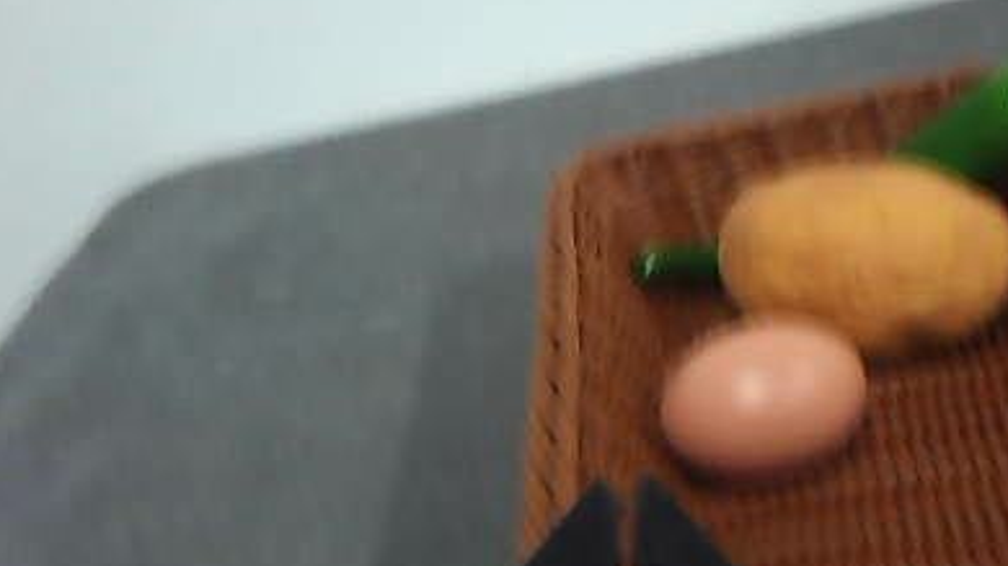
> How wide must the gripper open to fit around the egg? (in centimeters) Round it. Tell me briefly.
Something like 6 centimetres.
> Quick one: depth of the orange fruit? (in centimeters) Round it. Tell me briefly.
Roughly 35 centimetres.
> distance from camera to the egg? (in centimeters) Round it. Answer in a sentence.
It's about 32 centimetres away.
